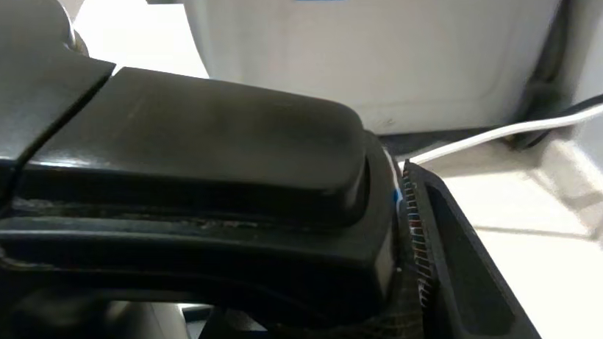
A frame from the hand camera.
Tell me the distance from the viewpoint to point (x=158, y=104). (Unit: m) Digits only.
0.075
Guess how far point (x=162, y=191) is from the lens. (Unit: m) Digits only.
0.062
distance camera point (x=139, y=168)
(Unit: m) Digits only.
0.061
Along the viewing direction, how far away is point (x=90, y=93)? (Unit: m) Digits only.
0.075
